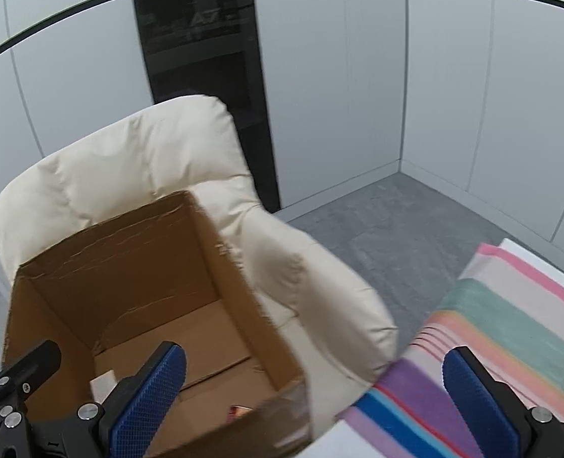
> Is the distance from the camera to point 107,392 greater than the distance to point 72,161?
No.
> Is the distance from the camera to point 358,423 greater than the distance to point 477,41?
No.
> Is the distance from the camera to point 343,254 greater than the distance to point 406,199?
No.
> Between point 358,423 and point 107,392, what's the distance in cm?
33 centimetres.
